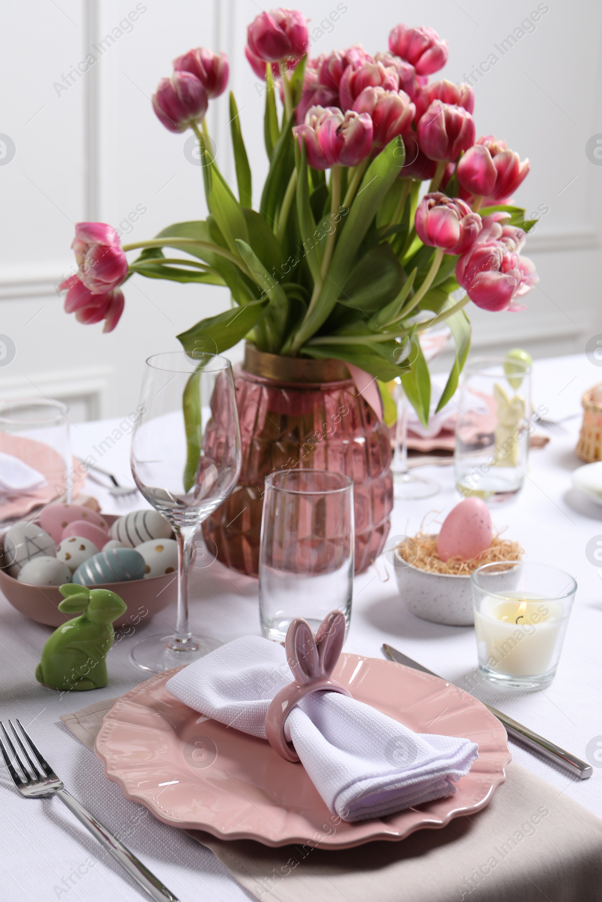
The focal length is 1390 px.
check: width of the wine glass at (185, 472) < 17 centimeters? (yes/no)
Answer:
yes
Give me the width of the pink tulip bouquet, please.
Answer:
Something like 35.9 centimeters.
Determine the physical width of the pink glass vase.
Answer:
Probably around 15.5 centimeters.
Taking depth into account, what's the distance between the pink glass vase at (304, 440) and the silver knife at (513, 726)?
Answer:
Somewhere around 31.2 centimeters.
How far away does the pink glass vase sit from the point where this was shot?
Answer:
Roughly 115.5 centimeters from the viewpoint.
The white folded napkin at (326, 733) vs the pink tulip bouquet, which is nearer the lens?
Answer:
the white folded napkin
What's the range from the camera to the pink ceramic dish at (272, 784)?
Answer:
It's roughly 87.3 centimeters from the lens.
